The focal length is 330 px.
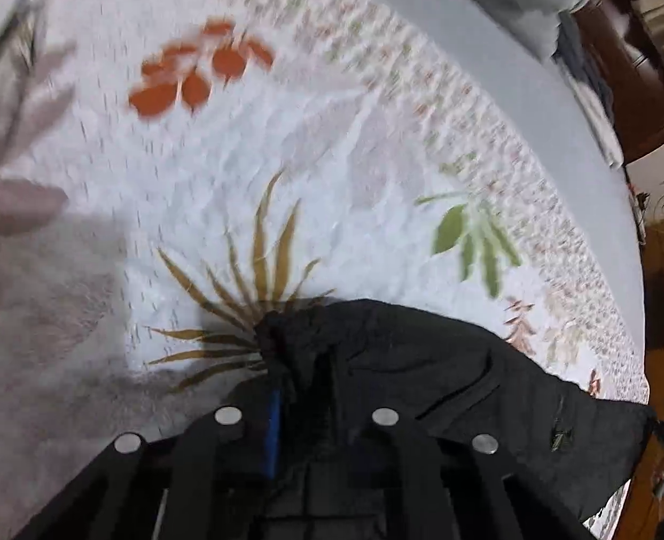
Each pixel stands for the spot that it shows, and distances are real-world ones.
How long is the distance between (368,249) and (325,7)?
21.5cm

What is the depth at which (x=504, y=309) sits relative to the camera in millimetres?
243

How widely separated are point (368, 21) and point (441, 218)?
199 mm

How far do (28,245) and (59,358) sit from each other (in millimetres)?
45

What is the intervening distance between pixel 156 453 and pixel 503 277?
0.883 feet

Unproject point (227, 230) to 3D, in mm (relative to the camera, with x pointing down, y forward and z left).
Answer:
(-17, 134, 44)

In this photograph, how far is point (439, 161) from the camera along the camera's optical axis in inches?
9.15

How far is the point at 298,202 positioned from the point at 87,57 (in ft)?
0.462

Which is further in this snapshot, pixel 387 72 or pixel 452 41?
pixel 452 41

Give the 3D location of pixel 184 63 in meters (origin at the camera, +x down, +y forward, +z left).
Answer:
(-0.110, 0.136, 0.075)

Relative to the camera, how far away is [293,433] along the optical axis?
0.357 feet

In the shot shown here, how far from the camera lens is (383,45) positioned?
23.7 centimetres

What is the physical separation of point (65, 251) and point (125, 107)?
72 mm

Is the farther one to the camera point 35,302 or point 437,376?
point 437,376

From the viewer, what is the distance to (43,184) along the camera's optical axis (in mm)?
91

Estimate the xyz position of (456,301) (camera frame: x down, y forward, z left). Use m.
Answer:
(0.021, 0.207, -0.083)

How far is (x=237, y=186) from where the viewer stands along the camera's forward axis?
0.460 feet

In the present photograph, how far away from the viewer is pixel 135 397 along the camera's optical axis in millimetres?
98

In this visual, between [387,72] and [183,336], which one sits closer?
[183,336]

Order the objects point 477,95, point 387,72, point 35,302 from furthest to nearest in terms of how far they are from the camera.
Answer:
1. point 477,95
2. point 387,72
3. point 35,302

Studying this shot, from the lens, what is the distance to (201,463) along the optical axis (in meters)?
0.058

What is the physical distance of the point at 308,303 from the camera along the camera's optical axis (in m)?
0.148

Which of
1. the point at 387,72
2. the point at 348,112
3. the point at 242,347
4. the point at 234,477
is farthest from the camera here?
the point at 387,72
